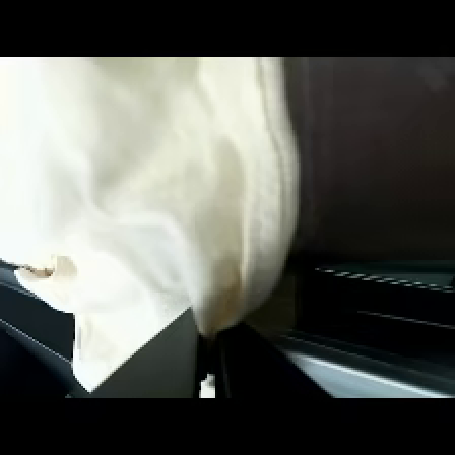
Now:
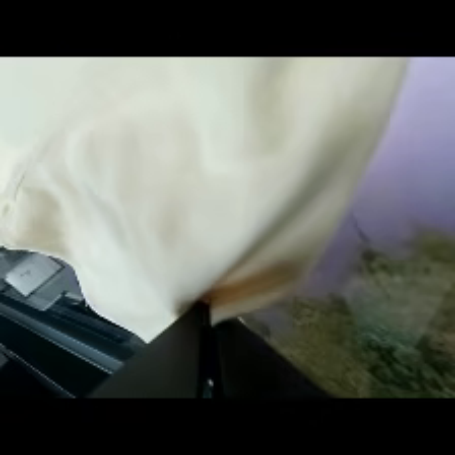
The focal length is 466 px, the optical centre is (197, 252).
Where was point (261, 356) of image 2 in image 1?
on the gripper
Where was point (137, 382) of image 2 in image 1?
on the gripper
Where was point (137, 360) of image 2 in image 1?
on the gripper
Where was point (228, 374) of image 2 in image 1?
on the gripper
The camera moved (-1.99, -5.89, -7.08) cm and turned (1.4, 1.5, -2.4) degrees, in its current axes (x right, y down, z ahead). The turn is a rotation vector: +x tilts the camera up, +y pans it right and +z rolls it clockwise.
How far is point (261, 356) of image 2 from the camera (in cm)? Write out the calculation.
Same point in image 1: it moves with the camera, so can't triangulate
Depth by eye ≈ 11.9 cm
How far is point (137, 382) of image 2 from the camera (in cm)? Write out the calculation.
Same point in image 1: it moves with the camera, so can't triangulate
Depth by eye ≈ 10.5 cm
